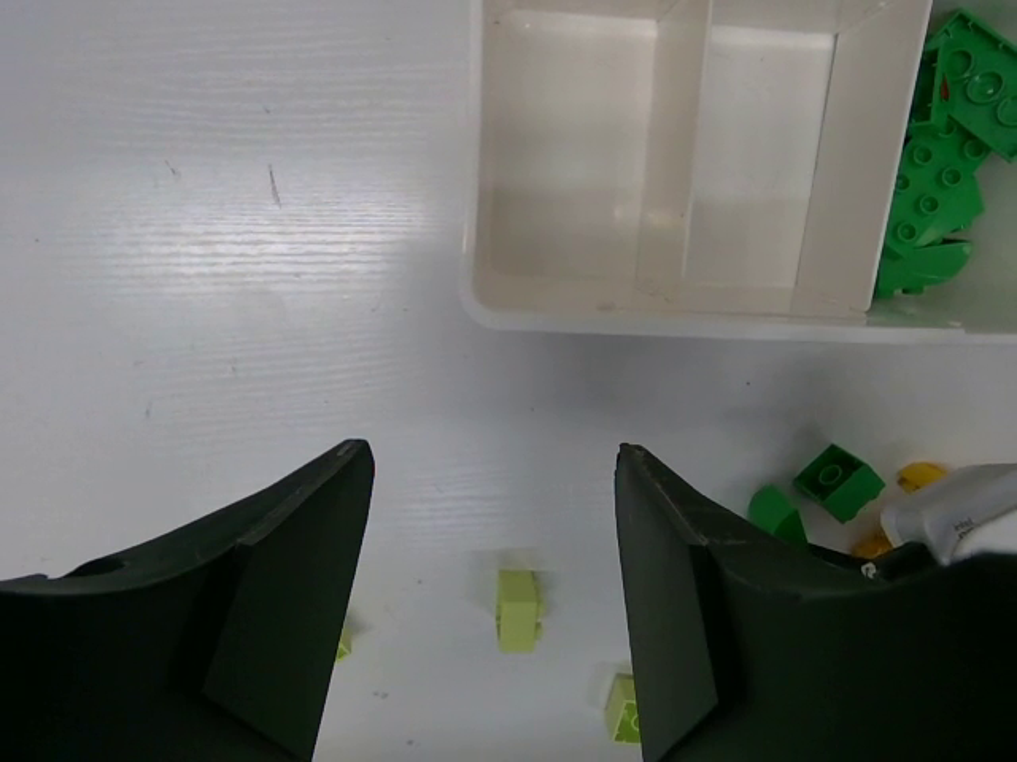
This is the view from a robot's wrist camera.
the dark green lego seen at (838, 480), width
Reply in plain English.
The real-world width of the dark green lego seen at (838, 480) is close to 35 millimetres.
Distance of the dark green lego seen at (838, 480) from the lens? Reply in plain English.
Along the camera's viewing axis, the dark green lego seen at (838, 480) is 337 millimetres out.
